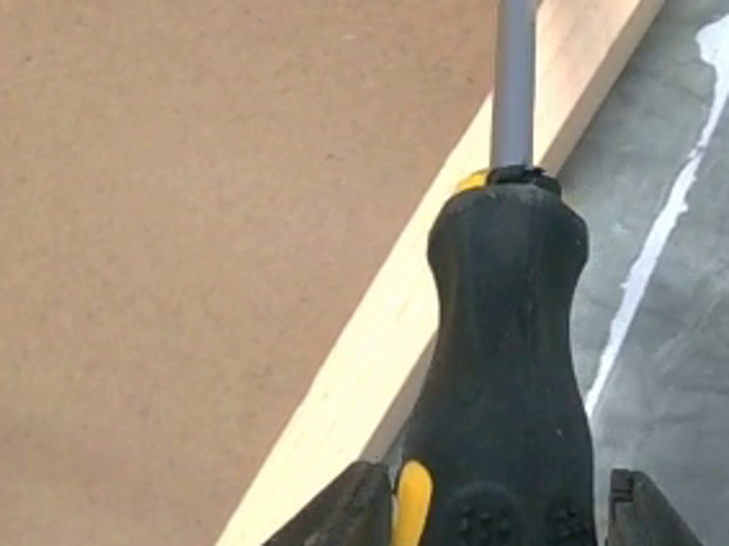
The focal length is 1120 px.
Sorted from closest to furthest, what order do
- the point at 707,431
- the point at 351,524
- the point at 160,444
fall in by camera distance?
the point at 351,524
the point at 707,431
the point at 160,444

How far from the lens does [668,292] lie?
0.207 metres

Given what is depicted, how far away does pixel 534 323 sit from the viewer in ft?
0.441

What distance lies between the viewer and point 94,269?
230 mm

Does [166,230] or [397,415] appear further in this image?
[166,230]

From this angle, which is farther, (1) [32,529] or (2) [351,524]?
(1) [32,529]

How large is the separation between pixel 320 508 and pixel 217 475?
0.325ft

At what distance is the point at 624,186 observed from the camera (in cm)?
21.1

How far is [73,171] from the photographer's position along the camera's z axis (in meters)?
0.232

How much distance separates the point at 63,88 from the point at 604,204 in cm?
10.9

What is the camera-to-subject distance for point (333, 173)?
21.7 centimetres

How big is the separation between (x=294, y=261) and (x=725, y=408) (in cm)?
8.6

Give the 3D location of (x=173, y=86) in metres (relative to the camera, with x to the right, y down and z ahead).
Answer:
(-0.036, -0.036, 0.228)

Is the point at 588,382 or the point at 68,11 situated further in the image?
the point at 68,11

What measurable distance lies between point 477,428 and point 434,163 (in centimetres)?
9.6

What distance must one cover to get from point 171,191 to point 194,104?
1.7 centimetres

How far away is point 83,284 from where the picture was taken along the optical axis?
230 mm

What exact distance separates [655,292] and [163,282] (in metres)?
0.095

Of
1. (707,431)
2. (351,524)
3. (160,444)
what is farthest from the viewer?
(160,444)

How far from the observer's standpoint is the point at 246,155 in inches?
8.76

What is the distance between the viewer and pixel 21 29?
23.7 cm

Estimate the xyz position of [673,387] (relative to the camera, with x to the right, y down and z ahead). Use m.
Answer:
(0.059, 0.022, 0.206)

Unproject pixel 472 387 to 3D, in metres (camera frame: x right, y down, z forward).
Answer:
(0.013, 0.013, 0.128)
